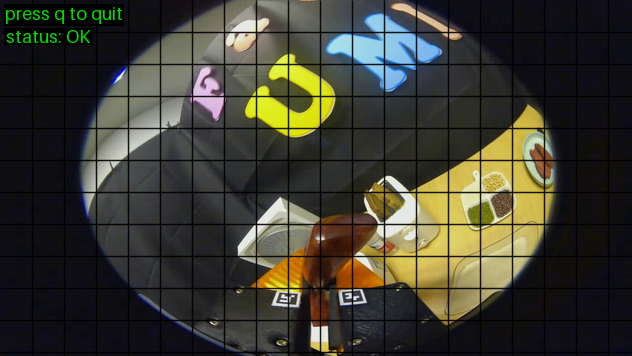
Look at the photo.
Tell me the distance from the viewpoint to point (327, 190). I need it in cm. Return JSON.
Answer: {"estimate_cm": 69.1}
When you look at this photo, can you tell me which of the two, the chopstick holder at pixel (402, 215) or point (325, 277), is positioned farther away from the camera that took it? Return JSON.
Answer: {"estimate": "chopstick holder at pixel (402, 215)"}
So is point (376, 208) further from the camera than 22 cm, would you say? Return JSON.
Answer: {"estimate": true}
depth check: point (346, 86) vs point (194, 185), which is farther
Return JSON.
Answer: {"estimate": "point (194, 185)"}
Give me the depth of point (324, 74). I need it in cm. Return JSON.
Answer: {"estimate_cm": 41.2}
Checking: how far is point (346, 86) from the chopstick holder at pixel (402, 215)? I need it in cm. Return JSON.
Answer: {"estimate_cm": 46.2}
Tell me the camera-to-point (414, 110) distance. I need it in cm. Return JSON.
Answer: {"estimate_cm": 40.8}
